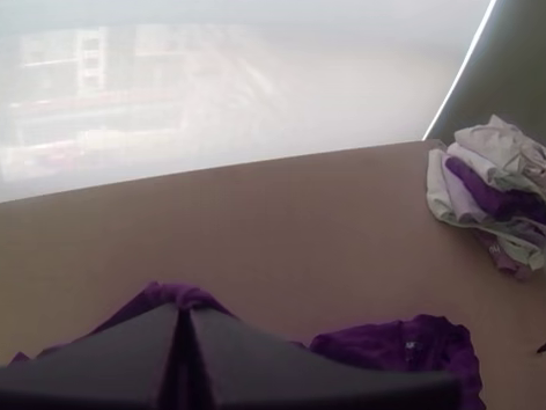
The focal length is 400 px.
depth reading for the shirt seen at [396, 344]: 19in.
the point at [96, 243] camera distance: 19in.
the point at [494, 206] z-depth: 25in.
spatial distance the point at [80, 143] to the shirt seen at [396, 344]: 27in.
the point at [80, 143] camera distance: 29in.
